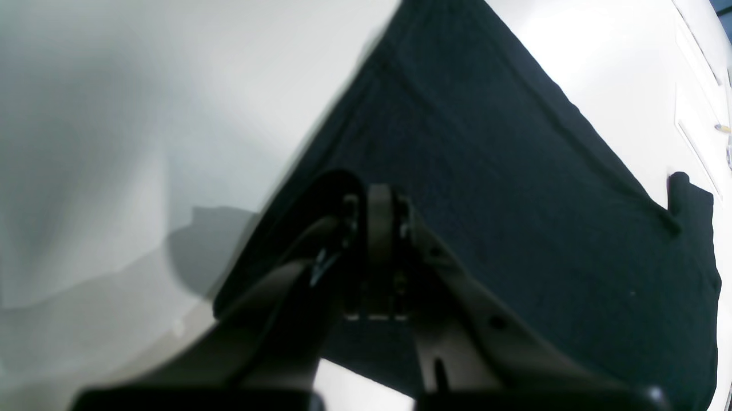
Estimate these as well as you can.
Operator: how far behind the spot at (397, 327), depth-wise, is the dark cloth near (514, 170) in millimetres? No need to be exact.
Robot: 72
